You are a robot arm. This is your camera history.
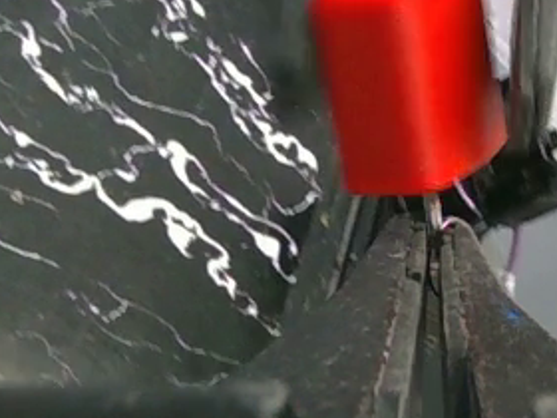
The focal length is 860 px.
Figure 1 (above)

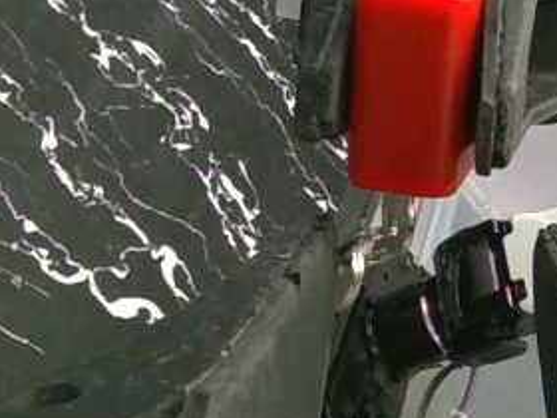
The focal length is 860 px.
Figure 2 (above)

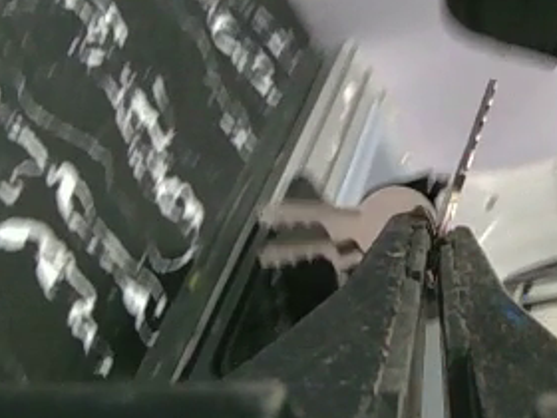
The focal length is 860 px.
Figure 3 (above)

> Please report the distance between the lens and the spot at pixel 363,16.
0.801 meters.
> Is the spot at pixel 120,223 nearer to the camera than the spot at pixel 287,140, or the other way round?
The spot at pixel 120,223.
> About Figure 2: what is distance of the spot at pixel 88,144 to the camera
0.539 meters.
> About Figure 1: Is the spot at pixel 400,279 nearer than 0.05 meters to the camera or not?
No.
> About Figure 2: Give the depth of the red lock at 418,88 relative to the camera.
0.121 meters.
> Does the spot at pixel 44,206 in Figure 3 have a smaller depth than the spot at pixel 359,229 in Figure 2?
Yes.
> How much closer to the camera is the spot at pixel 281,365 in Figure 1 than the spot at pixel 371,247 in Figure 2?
0.632 meters.
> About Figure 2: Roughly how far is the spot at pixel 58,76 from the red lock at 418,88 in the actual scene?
0.450 meters.
